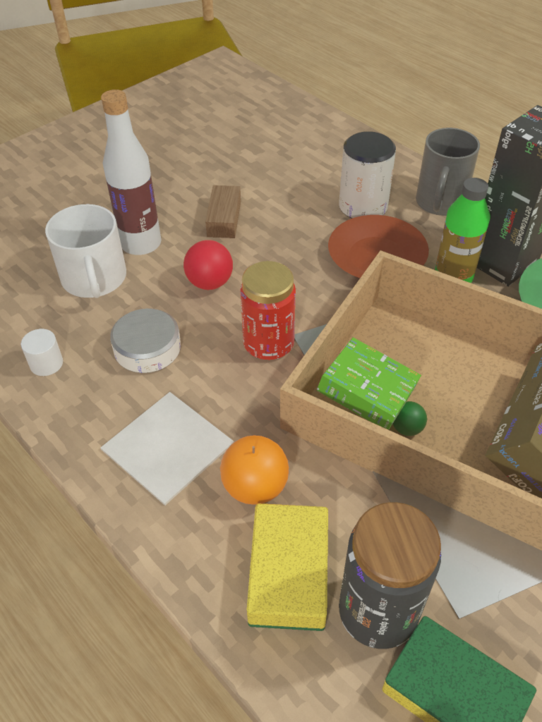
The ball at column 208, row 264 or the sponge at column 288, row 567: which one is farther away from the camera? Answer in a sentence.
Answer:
Comparing how far the ball at column 208, row 264 and the sponge at column 288, row 567 are from the camera, the farther is the ball.
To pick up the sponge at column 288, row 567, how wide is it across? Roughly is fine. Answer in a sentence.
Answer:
The width of the sponge at column 288, row 567 is 0.07 meters.
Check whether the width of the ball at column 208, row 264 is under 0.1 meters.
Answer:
yep
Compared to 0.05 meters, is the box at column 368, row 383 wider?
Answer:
yep
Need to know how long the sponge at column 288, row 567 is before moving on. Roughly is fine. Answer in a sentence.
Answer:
End to end, the sponge at column 288, row 567 spans about 0.12 meters.
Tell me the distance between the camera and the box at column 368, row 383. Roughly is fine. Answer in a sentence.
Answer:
The box at column 368, row 383 is at a depth of 0.81 meters.
